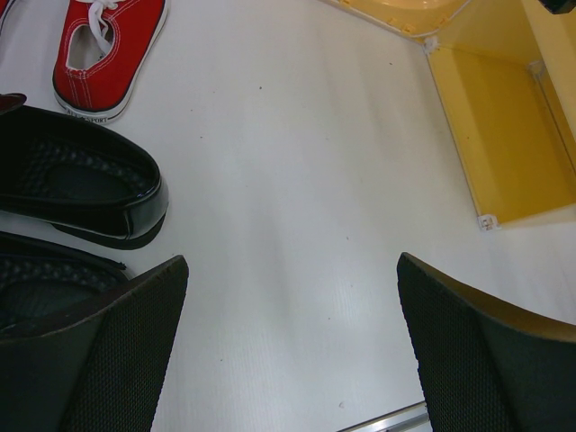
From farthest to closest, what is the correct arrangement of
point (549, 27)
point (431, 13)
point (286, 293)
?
point (431, 13), point (549, 27), point (286, 293)

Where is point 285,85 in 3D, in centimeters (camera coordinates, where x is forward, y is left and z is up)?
(47.2, 1.0, 17.6)

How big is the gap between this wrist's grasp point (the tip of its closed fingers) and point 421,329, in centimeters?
5.8

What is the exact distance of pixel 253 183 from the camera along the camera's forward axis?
0.409 m

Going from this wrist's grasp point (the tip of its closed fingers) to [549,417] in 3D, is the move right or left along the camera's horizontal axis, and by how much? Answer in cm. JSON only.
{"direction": "right", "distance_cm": 4.8}

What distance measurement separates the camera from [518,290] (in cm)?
55.7

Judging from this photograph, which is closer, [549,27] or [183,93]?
[183,93]

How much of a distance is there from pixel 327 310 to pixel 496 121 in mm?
492

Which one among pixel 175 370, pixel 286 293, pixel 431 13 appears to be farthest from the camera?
pixel 431 13

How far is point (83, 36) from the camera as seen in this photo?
0.323m

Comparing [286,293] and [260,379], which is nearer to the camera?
[260,379]

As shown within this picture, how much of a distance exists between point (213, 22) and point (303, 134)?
0.604ft

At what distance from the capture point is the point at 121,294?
0.100 m

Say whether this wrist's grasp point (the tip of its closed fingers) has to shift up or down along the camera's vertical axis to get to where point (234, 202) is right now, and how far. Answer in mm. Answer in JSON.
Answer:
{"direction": "up", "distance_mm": 36}

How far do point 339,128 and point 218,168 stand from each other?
190 mm

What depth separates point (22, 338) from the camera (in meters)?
0.064

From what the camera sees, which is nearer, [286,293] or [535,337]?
[535,337]

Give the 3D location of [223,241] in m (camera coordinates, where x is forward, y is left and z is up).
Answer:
(0.375, 0.073, -0.026)

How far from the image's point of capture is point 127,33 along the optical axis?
337mm

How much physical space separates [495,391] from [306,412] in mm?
330

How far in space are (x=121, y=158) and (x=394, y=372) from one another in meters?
0.376

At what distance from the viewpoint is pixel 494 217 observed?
550 millimetres

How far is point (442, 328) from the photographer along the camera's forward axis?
0.102 m

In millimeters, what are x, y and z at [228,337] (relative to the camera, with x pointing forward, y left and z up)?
(349, 64, -119)

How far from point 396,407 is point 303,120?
370mm

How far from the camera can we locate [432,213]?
0.523 m

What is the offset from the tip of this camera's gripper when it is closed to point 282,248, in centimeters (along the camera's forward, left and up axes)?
(25.2, 1.1, -1.7)
